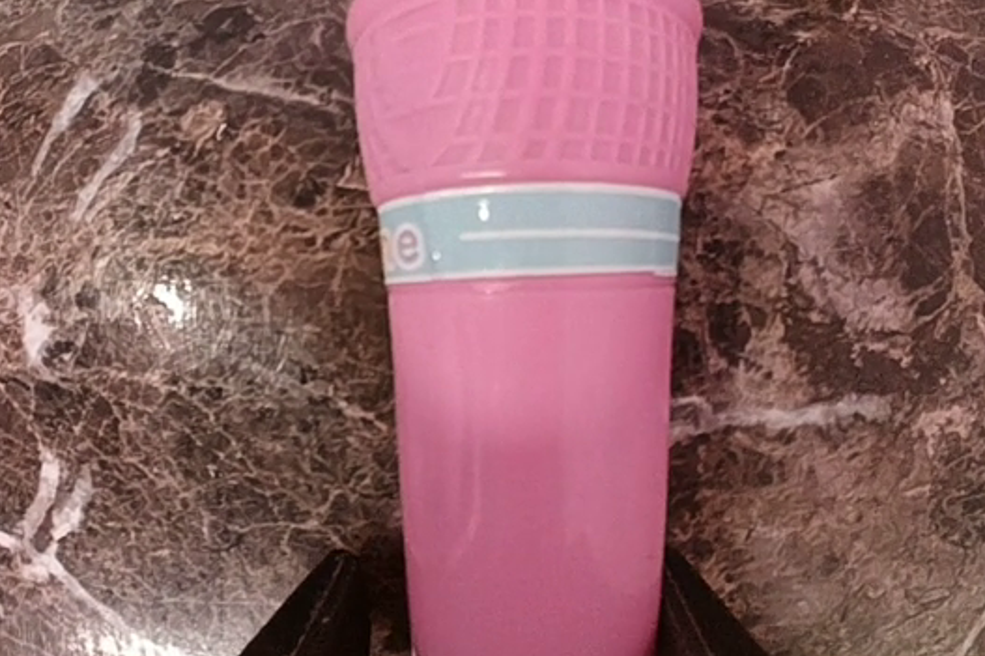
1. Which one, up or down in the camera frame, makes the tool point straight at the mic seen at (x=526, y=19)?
Up
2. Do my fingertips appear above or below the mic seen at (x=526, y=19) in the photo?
Below
